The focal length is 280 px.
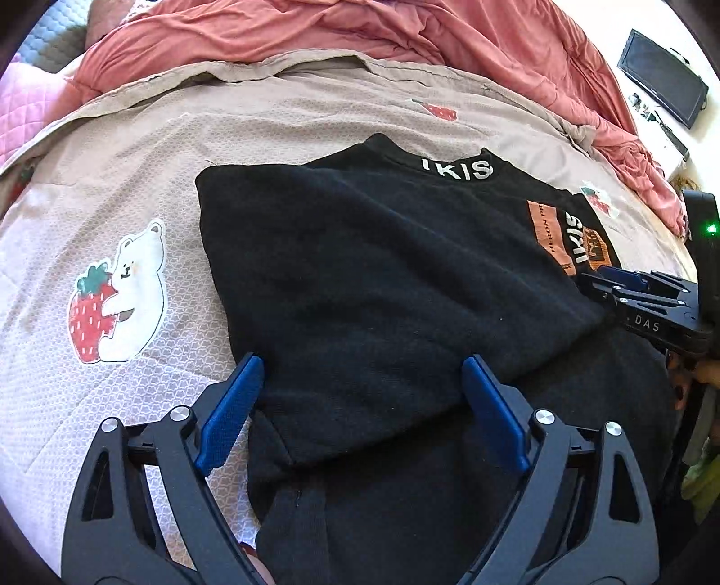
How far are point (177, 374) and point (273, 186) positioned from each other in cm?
10.4

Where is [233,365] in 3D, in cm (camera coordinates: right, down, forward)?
(-5.7, 3.5, 11.3)

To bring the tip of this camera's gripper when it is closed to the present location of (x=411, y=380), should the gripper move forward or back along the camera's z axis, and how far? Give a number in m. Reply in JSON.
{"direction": "back", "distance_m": 0.032}

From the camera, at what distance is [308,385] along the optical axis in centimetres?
9.7

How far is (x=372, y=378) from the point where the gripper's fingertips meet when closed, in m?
0.03

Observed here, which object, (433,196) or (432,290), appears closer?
(432,290)

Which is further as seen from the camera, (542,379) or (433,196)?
(433,196)

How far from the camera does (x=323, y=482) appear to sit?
8.1 centimetres

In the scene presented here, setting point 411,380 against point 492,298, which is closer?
point 411,380

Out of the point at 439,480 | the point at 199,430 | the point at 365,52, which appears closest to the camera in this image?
the point at 199,430

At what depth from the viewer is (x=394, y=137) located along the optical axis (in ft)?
0.78

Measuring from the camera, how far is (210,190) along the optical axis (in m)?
0.13

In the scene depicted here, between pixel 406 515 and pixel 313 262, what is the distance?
0.369ft

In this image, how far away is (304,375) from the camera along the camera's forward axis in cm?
9.9

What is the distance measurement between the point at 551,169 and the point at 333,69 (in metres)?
0.35

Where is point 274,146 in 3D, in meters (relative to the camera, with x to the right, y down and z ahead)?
(-0.071, -0.118, 0.202)

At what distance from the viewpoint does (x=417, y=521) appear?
0.08 metres

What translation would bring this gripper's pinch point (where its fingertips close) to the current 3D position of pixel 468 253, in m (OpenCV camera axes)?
(0.057, -0.052, 0.006)

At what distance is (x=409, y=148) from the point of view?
0.24 metres

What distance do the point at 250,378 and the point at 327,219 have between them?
0.258 feet

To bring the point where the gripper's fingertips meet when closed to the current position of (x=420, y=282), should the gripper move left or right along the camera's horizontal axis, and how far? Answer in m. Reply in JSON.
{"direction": "right", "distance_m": 0.027}

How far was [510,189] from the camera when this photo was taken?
0.23m

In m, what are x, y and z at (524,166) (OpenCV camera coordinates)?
(0.209, -0.153, 0.282)

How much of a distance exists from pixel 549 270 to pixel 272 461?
19.2 centimetres

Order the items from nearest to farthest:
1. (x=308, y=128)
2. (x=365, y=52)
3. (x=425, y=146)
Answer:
(x=308, y=128) < (x=425, y=146) < (x=365, y=52)

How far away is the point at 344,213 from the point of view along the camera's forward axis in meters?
0.13

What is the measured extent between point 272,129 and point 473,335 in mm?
226
